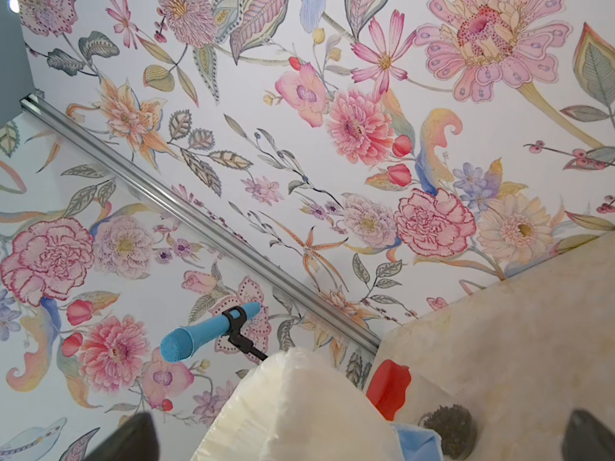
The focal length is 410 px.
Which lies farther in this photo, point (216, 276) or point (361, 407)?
point (216, 276)

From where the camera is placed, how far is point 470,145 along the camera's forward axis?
504 mm

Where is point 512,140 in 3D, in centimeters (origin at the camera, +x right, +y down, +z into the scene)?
(25.2, -10.3, 46.9)

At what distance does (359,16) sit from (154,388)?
75.2cm

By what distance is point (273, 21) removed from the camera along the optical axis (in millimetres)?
533

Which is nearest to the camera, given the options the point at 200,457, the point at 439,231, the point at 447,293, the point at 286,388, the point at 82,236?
the point at 286,388

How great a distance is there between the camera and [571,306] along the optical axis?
487 millimetres

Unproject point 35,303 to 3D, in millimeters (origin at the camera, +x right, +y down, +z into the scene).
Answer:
(-505, 125, 862)

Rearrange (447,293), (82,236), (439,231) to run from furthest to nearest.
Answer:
(82,236) → (447,293) → (439,231)

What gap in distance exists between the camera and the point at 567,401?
422 millimetres

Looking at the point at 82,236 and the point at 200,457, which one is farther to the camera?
the point at 82,236

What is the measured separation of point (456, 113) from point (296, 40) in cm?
22.6

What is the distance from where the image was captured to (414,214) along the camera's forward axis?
0.648 metres

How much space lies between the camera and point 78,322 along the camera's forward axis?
87.4 centimetres

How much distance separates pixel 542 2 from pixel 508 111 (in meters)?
0.118

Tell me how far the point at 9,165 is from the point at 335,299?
742 millimetres

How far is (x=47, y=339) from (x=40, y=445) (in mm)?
167

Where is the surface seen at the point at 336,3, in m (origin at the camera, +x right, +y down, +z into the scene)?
(0.036, -0.249, 0.470)

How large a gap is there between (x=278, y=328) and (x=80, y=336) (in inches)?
15.31

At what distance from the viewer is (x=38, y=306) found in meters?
0.863

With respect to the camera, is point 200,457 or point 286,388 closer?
point 286,388

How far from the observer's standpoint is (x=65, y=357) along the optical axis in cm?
84.5

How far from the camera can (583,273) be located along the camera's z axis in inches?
19.57
